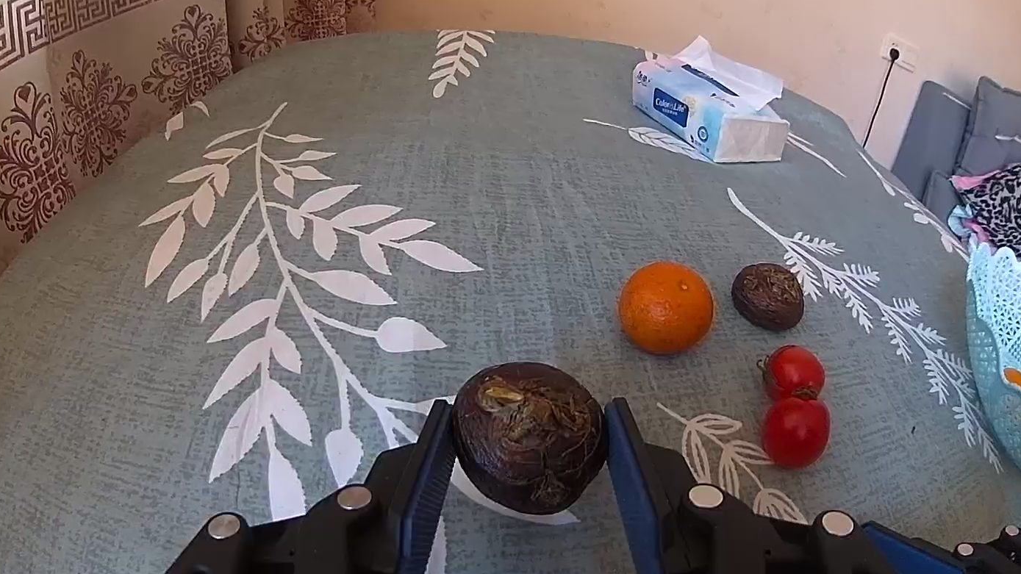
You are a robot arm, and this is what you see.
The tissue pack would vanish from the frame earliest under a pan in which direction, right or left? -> Left.
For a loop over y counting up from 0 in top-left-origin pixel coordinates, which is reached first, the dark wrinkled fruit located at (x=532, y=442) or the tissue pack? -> The tissue pack.
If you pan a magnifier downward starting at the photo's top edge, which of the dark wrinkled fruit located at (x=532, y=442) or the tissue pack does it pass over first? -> The tissue pack.
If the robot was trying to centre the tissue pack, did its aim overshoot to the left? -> Yes.
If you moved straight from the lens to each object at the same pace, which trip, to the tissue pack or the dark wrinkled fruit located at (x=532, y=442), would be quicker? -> The dark wrinkled fruit.
